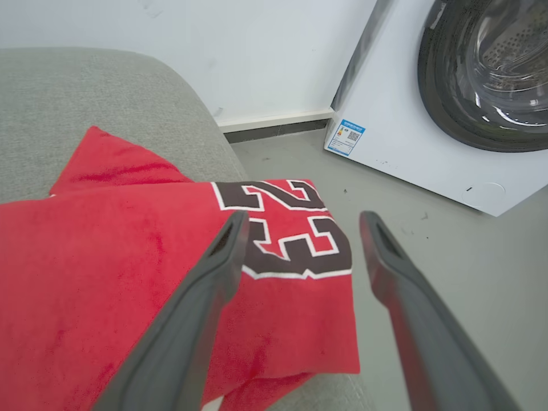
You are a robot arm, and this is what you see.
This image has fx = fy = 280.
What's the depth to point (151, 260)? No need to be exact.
Roughly 14 centimeters.
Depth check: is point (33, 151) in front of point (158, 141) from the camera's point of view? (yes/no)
Yes.
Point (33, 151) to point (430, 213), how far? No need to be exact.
Roughly 91 centimeters.
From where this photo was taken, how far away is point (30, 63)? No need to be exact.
Roughly 27 centimeters.
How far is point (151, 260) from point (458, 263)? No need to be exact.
Roughly 86 centimeters.
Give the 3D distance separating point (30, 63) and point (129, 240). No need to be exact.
Roughly 25 centimeters.
